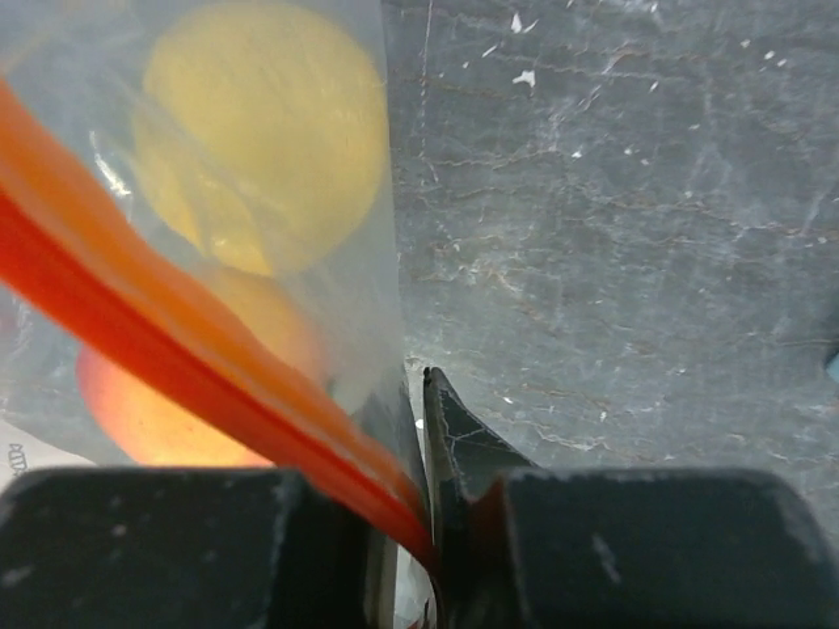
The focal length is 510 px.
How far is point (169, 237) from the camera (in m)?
0.291
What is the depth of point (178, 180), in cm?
28.6
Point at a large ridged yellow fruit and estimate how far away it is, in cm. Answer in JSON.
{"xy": [260, 131], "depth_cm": 28.1}
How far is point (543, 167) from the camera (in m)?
0.267
